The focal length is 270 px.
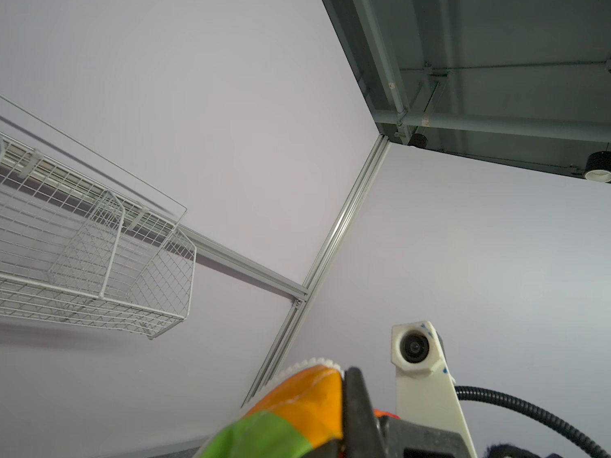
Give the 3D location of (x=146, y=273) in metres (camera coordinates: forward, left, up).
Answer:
(0.488, 0.261, -0.070)

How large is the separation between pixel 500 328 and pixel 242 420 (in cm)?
68.4

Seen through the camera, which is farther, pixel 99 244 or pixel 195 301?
pixel 195 301

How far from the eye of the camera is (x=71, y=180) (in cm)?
38.2

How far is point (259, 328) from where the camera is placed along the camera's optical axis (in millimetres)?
751

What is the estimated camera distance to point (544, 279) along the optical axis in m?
0.555

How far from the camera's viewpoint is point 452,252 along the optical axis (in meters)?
0.679

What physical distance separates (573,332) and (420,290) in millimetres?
310

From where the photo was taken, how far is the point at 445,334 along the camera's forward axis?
0.611 meters

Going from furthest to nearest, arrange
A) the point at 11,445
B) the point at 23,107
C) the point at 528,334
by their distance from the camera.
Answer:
the point at 528,334 > the point at 11,445 > the point at 23,107

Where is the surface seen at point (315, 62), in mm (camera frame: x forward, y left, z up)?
(646, -28, 364)

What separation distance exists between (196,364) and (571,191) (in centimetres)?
95.7

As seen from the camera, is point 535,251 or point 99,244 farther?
point 535,251

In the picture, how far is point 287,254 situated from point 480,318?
0.492m

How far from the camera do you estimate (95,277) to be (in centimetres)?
44.5

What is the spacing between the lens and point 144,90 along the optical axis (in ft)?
1.406

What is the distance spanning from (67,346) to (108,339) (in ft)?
0.165

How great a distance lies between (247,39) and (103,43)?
226 millimetres

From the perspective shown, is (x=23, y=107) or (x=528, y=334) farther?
(x=528, y=334)

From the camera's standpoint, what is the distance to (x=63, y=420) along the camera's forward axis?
0.478 meters

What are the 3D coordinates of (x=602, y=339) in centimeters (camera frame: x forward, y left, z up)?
(46.8, -57.8, -20.1)

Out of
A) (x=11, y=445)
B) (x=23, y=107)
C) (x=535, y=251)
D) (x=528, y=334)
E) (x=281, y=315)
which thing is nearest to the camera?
(x=23, y=107)

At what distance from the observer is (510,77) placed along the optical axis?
2520mm
